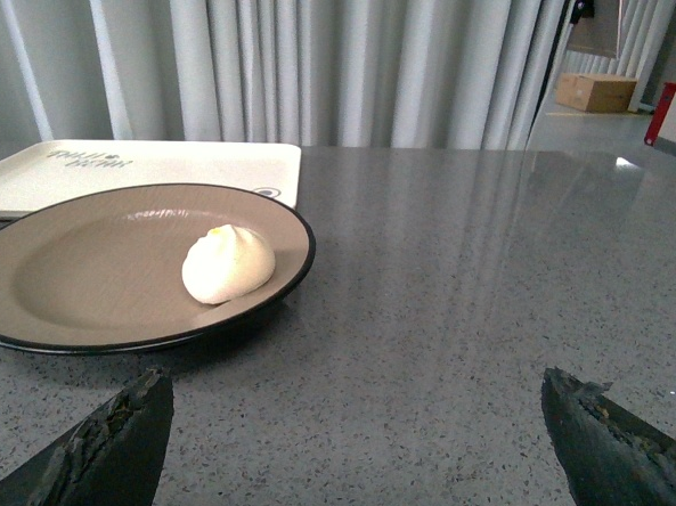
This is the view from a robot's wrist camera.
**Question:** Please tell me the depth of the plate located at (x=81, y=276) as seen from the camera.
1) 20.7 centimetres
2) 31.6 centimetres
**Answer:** 2) 31.6 centimetres

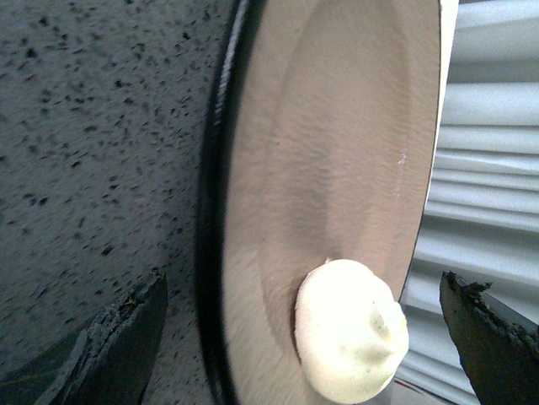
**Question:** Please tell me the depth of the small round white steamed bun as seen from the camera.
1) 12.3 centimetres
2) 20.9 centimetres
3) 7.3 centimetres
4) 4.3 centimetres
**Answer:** 1) 12.3 centimetres

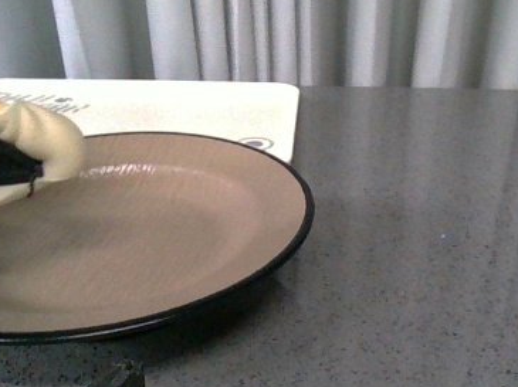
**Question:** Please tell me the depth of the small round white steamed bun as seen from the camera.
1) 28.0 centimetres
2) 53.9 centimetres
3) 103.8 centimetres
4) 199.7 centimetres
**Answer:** 1) 28.0 centimetres

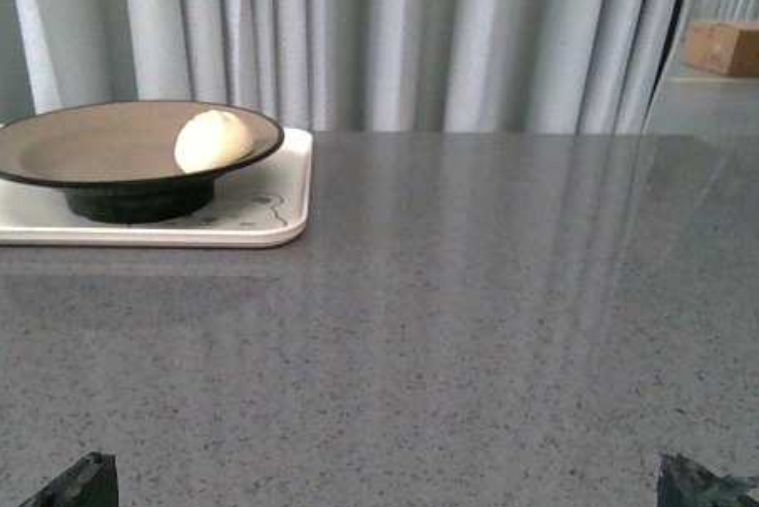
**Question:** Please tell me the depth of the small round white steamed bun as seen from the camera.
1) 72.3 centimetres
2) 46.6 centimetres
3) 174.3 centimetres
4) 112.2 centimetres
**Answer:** 2) 46.6 centimetres

